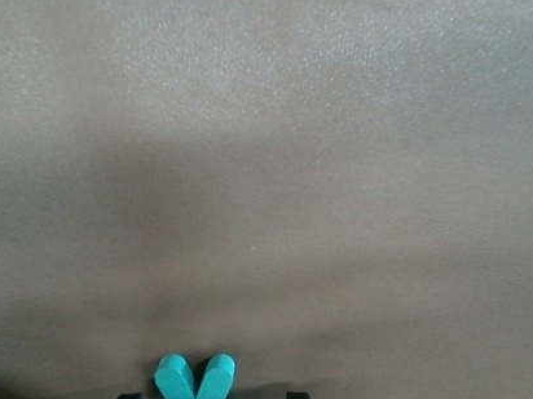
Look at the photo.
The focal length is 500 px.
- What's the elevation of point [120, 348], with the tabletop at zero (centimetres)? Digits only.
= 0.0
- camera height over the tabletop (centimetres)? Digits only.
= 14.6
